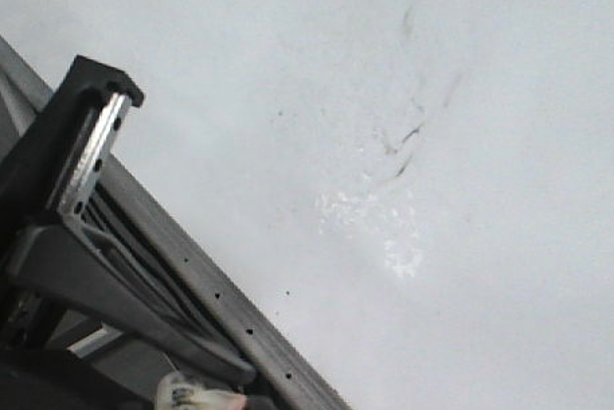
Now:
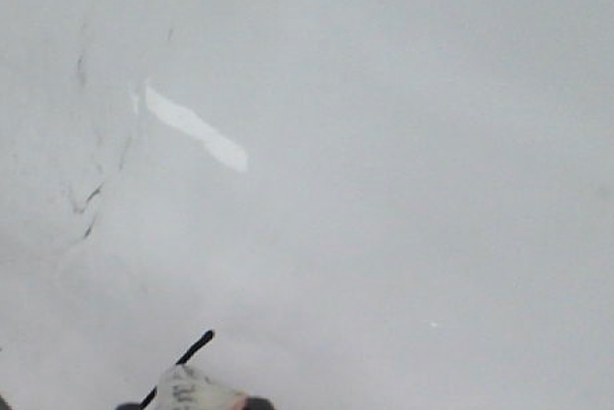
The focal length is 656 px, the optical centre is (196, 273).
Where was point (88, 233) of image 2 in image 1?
[401, 171]
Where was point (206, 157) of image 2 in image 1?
[552, 83]
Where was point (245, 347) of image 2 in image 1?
[593, 270]
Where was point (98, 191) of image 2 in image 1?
[417, 130]
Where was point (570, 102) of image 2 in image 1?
out of view
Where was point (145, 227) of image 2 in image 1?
[471, 159]
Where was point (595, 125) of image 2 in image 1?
out of view
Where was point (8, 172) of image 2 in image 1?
[315, 126]
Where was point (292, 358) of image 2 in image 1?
out of view
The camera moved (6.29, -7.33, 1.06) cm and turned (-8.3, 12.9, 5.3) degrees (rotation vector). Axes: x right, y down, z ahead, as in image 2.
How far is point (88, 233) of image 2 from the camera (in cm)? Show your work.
Match in image 1: (401, 171)
Lens distortion: small
Corrected for the turn = (401, 171) rotated by (8.3, -12.9, -5.3) degrees = (237, 65)
Shift in y = 65 − 233 = -168 px
Pixels from centre = 65 − 273 = -208 px
Depth = (focal length × move down − pixels from centre × move ahead) ÷ shift = (656 × (-7.33) − (-208) × 1.06) ÷ (-168) = (-4808.48 − (-220.48)) ÷ (-168) = -4588 ÷ (-168) = 27.3 cm
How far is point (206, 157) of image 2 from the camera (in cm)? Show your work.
Match in image 1: (552, 83)
Lens distortion: small
Corrected for the turn = (552, 83) rotated by (8.3, -12.9, -5.3) degrees = (371, -28)
Shift in y = -28 − 157 = -185 px
Pixels from centre = -28 − 273 = -301 px
Depth = (focal length × move down − pixels from centre × move ahead) ÷ shift = (656 × (-7.33) − (-301) × 1.06) ÷ (-185) = (-4808.48 − (-319.06)) ÷ (-185) = -4489.42 ÷ (-185) = 24.3 cm
